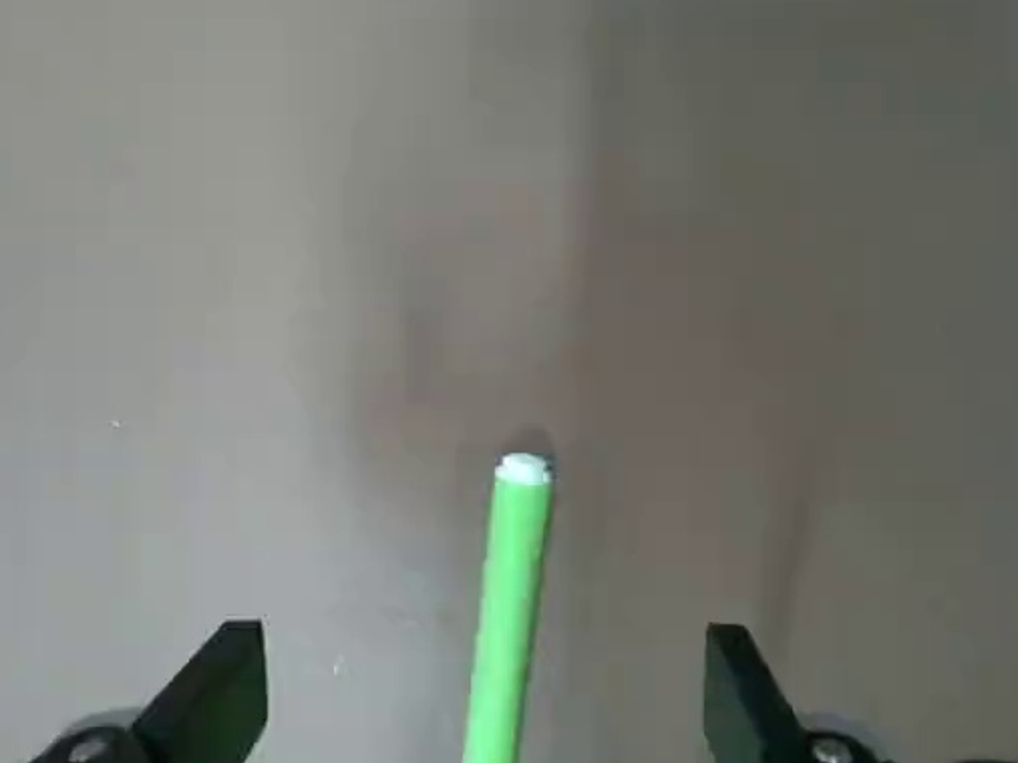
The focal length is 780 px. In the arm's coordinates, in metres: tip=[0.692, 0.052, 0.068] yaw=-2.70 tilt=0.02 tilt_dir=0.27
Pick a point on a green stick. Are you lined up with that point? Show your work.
Green stick: at (507, 633)
Spot straight below the gripper: (503, 565)
Gap right in the image ≈ 0.001 m
Gap up in the image ≈ -0.019 m
Image right, in the arm's axes = (cos(yaw), sin(yaw)) = (cos(-2.70), sin(-2.70)) = (-0.904, -0.427)
Image up, in the arm's axes = (-sin(yaw), cos(yaw)) = (0.427, -0.904)
Move = gap right × image right + gap up × image up = 0.001 × (-0.904, -0.427) + (-0.019) × (0.427, -0.904) = (-0.009, 0.017) m
Target = tip + move = (0.692, 0.052) + (-0.009, 0.017) = (0.683, 0.069) m
Distance to move = √((-0.009)² + 0.017²) = 0.019 m
Lined up (within 0.02 m)? 0.019 < 0.02, so yes
